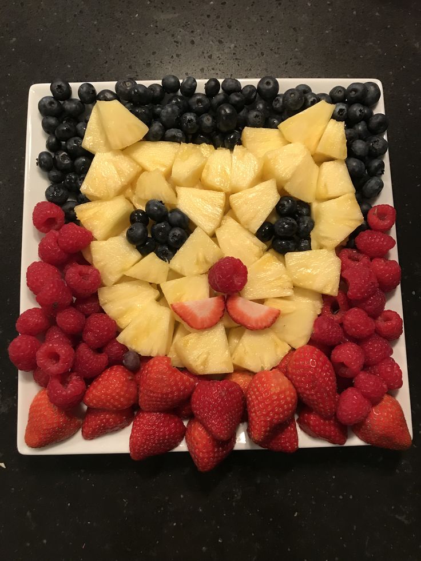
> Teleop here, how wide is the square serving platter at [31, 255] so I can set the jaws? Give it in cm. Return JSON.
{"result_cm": 26.6}
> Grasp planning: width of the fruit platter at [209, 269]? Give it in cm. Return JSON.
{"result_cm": 25.7}
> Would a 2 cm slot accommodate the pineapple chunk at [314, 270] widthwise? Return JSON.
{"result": false}
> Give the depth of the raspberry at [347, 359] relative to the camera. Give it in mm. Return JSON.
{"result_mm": 363}
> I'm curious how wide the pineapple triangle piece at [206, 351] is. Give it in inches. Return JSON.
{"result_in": 1.5}
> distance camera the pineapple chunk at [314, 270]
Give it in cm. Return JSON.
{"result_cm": 37.6}
